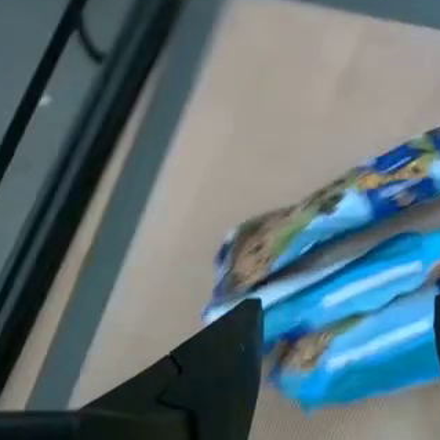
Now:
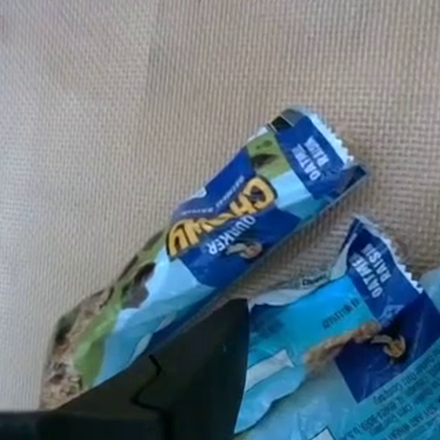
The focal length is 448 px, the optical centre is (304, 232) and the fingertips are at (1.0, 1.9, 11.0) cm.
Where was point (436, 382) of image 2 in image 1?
out of view
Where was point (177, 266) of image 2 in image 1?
[358, 199]
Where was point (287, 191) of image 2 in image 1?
[437, 171]
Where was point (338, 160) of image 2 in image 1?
out of view
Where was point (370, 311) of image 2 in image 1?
out of view
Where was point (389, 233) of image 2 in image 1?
out of view
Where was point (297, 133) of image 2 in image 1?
out of view
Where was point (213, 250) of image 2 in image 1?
[383, 195]
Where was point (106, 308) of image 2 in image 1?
[306, 212]
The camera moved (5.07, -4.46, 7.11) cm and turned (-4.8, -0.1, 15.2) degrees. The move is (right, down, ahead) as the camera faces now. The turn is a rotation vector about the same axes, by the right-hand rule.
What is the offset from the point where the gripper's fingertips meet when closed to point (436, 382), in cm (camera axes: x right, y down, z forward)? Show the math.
Match in image 1: out of view, so can't triangulate
Estimated depth ≈ 10.8 cm
Right of the camera = (x - centre x) × depth / focal length = (436 - 304) × 10.8 / 448 = 3.2 cm
Down from the camera = (y - centre y) × depth / focal length = (382 - 232) × 10.8 / 448 = 3.6 cm
From the fingertips = (right, down, depth) - fingertips = (3.2, 3.6, 10.8) - (1.0, 1.9, 11.0) = (2.2, 1.7, -0.2) cm
Would the fingertips close on that exact spot? maybe
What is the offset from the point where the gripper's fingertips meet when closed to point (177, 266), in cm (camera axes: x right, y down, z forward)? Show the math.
Match in image 1: (358, 199)
Lens distortion: small
Without the rotation = (358, 199) rotated by (4.8, 0.1, -15.2) degrees = (344, 148)
Shift in x = 344 - 177 = 167 px
Pixels from centre = 344 - 304 = 40 px
Depth = (focal length × move right - pixels from centre × move ahead) / shift = (448 × 5.07 - 40 × 7.11) / 167 = (2271.36 - 284.4) / 167 = 1986.96 / 167 = 11.9 cm
Right of the camera = (x - centre x) × depth / focal length = (177 - 304) × 11.9 / 448 = -3.4 cm
Down from the camera = (y - centre y) × depth / focal length = (266 - 232) × 11.9 / 448 = 0.9 cm
From the fingertips = (right, down, depth) - fingertips = (-3.4, 0.9, 11.9) - (1.0, 1.9, 11.0) = (-4.4, -1.0, 0.9) cm
Would the fingertips close on that exact spot? maybe
